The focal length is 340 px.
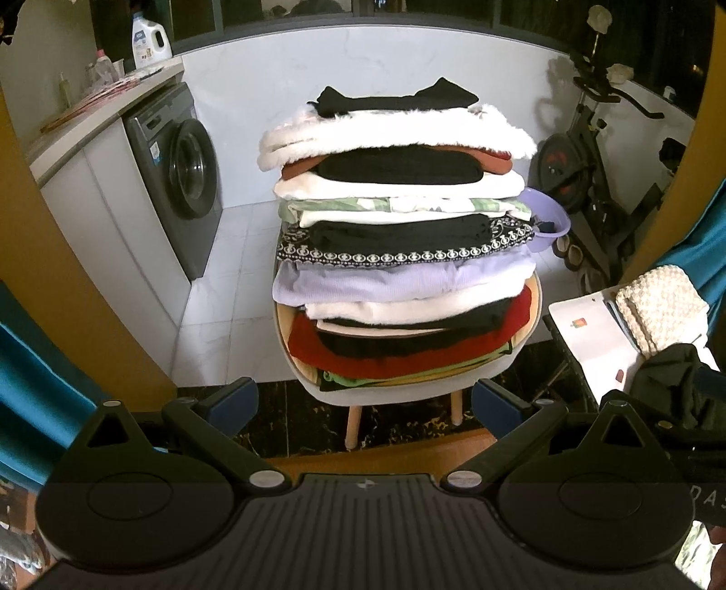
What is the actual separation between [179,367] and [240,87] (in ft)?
4.279

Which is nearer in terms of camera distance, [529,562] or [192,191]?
[529,562]

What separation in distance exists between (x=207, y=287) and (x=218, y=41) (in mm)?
1224

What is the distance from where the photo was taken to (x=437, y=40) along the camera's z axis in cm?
127.8

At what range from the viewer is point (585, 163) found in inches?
52.39

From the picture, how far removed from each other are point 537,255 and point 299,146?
4.892 feet

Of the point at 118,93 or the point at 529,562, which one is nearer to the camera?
the point at 529,562

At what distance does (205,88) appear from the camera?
4.226 ft

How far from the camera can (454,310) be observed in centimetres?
58.7

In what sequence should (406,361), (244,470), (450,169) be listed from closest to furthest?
(244,470), (450,169), (406,361)

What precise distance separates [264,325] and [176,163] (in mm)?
747

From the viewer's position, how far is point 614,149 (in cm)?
146.0

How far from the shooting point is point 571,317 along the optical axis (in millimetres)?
666

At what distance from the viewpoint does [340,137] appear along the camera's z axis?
46.8cm

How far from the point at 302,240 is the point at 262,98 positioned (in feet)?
4.297

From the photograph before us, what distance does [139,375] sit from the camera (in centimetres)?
82.0

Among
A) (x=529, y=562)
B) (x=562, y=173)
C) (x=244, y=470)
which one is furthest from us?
(x=562, y=173)

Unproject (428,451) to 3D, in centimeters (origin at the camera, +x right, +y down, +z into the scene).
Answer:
(18.6, 44.8, 95.1)

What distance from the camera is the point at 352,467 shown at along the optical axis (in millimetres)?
922

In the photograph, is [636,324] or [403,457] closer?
[636,324]

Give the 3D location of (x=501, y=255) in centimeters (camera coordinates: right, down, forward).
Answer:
(24.3, -8.4, 58.3)

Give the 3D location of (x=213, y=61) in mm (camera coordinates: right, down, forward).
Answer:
(-725, -1141, 1198)

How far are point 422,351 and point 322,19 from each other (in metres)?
1.592
